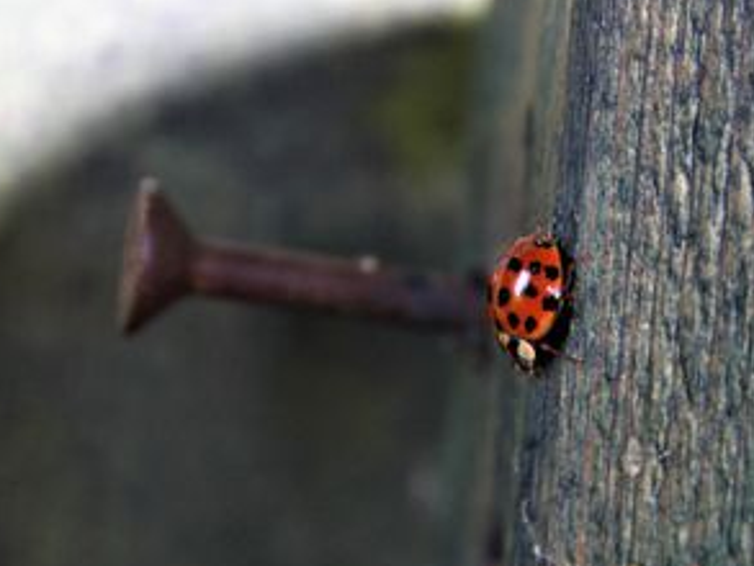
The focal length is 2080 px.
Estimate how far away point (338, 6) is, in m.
0.141
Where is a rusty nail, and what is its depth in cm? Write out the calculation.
Position in the image: (274, 276)
Opposite edges: (122, 255), (479, 307)
Size in pixels = sqrt((479 - 122)^2 + (307 - 255)^2) = 361 px
Actual size: about 2.2 cm
Depth = focal length * actual size / size in pixels = 2080 * 2.2 / 361 = 12.7 cm
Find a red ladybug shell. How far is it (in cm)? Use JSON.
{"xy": [531, 297], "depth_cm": 9.7}
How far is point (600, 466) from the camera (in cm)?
9.3
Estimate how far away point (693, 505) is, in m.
0.093
